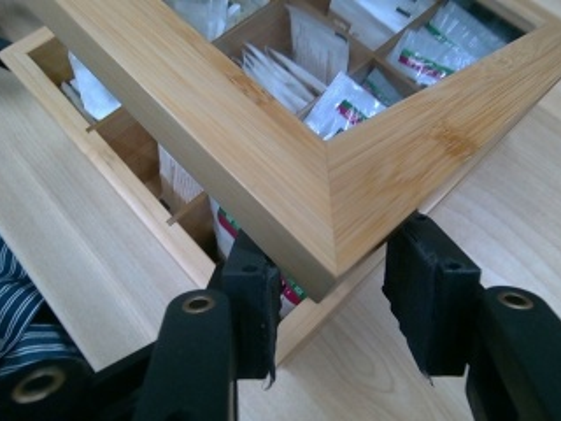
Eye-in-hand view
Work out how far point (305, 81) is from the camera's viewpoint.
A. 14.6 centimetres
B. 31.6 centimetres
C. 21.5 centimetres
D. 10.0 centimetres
C. 21.5 centimetres
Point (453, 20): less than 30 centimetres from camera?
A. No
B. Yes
B. Yes
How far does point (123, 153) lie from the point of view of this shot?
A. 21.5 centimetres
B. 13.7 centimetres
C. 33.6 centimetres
A. 21.5 centimetres
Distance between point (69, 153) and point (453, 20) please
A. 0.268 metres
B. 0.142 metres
A. 0.268 metres
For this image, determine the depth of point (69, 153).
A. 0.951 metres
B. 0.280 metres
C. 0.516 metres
B. 0.280 metres
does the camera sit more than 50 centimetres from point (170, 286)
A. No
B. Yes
A. No
